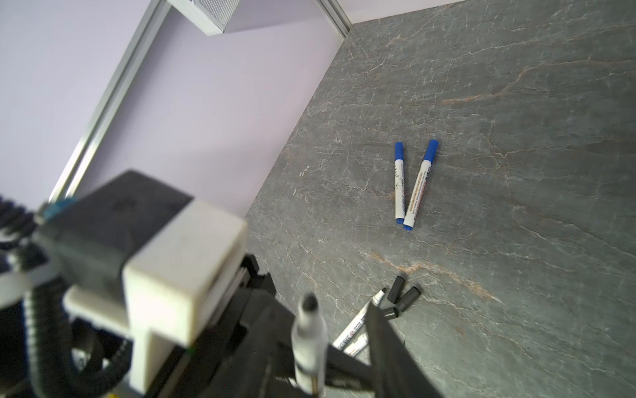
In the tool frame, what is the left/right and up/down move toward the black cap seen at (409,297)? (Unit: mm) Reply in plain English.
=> To line the gripper up with the black cap seen at (409,297) in its own frame, it should move 119 millimetres to the right and 164 millimetres down.
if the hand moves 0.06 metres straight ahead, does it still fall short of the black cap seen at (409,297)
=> Yes
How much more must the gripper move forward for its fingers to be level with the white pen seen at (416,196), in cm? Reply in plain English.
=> Along where the gripper points, the separation between its tips and the white pen seen at (416,196) is 23.3 centimetres.
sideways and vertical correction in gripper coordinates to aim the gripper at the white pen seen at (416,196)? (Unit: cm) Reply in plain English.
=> The alignment correction needed for the white pen seen at (416,196) in the tool frame is 14.6 centimetres to the right and 7.0 centimetres down.
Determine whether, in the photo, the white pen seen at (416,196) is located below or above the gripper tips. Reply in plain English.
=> The white pen seen at (416,196) appears above the gripper tips in the photo.
